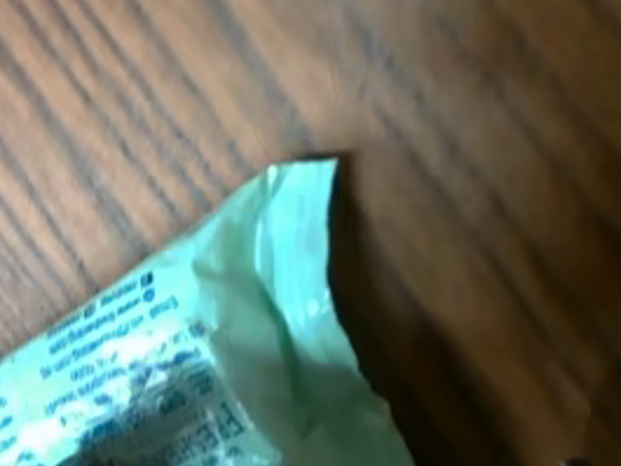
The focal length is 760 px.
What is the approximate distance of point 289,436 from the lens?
91mm

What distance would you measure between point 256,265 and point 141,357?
0.69 inches

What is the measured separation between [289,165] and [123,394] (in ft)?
0.116

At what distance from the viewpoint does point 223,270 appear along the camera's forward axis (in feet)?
0.301

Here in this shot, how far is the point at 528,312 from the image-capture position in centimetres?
9.9

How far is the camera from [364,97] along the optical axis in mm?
97

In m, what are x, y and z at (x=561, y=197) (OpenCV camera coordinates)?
(0.031, -0.004, 0.094)

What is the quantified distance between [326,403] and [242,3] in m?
0.052

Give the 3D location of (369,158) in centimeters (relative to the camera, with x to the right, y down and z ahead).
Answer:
(0.8, -1.0, 9.9)

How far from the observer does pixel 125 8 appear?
0.336ft

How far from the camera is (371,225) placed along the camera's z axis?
0.332 feet

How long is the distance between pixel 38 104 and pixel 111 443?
49mm

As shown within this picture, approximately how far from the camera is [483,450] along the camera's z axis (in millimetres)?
106

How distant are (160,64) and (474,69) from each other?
0.042 m

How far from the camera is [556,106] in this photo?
91mm

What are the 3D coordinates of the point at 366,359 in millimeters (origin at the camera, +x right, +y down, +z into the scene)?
(8, 18, 107)

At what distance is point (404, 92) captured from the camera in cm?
9.5
